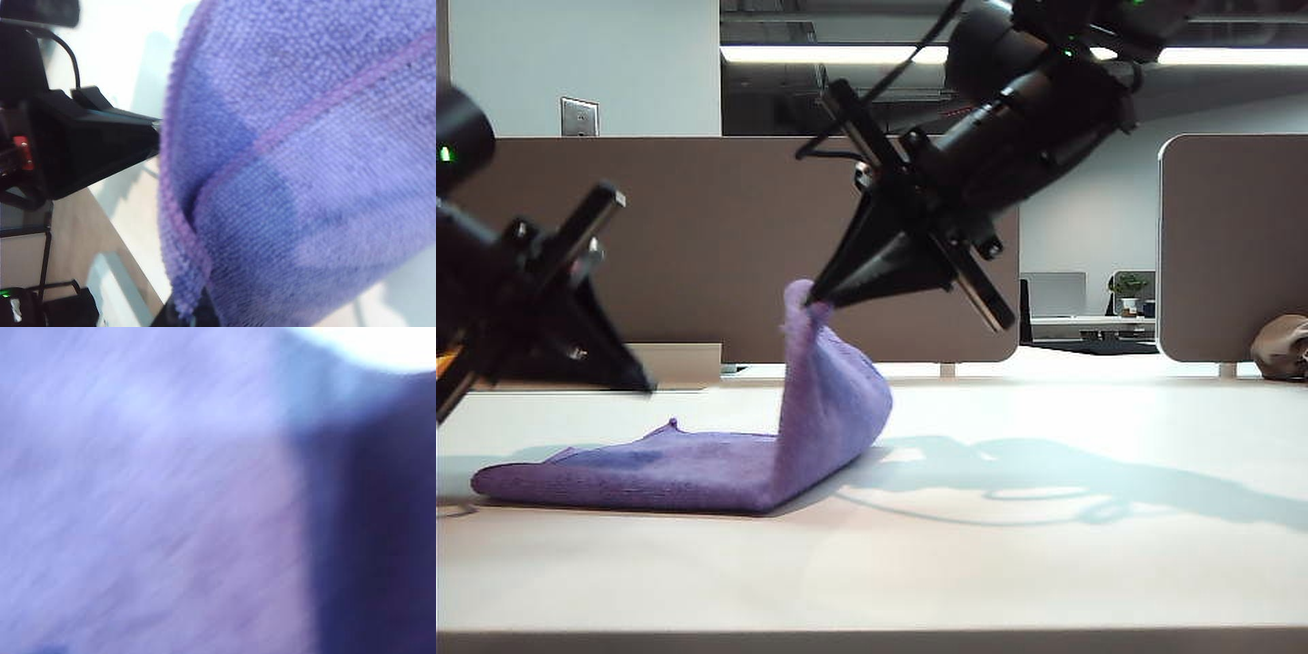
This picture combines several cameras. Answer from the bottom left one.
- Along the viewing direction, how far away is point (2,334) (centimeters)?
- ~12.9 cm
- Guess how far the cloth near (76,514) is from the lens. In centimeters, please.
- ~13.9 cm
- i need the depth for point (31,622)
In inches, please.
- ~5.2 in
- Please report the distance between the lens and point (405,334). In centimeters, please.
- ~25.3 cm
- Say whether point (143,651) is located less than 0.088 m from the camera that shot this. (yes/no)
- no
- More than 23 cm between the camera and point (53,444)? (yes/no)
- no
